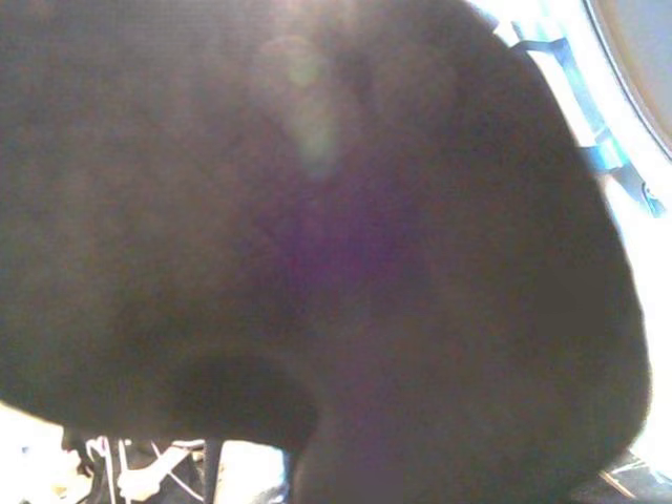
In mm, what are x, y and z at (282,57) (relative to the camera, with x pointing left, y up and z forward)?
(11, 39, 86)

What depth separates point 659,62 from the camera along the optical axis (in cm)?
21.1

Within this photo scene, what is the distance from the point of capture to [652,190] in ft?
0.730

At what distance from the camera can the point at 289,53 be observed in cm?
8.6

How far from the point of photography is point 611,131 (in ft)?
0.745

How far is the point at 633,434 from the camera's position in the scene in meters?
0.100

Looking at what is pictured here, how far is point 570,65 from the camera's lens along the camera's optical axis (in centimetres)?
23.4

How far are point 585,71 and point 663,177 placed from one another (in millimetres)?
70

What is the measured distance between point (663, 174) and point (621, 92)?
0.049m

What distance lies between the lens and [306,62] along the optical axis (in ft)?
0.285

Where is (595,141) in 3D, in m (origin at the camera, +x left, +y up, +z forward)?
(-0.141, 0.058, 0.227)

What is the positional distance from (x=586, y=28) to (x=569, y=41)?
0.011 meters

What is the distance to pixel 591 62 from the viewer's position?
0.762 ft

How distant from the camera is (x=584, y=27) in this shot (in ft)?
0.764

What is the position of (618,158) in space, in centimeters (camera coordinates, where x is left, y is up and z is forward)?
(-15.1, 4.8, 22.4)
